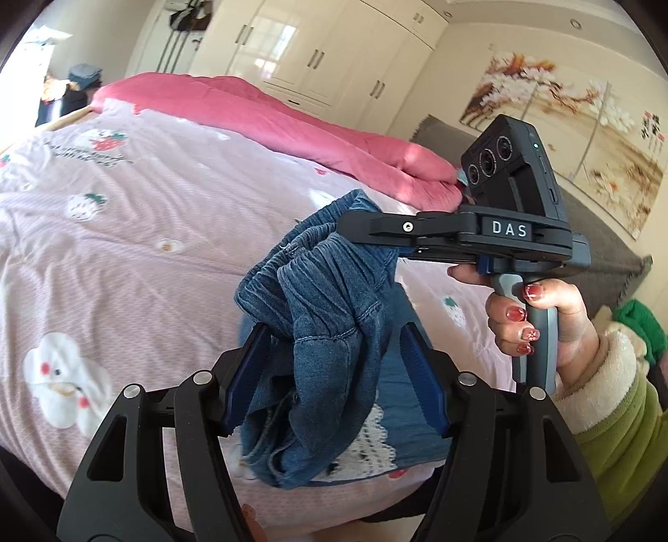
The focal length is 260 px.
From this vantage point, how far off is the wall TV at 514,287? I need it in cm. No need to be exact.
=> No wall TV visible.
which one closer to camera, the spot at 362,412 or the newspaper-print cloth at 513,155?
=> Not in this picture.
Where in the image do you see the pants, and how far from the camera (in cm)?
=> 330,309, 12 centimeters
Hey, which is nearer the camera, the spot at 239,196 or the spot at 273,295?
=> spot at 273,295
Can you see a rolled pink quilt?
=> Yes.
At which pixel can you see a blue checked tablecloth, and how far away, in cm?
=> Blue checked tablecloth not visible.
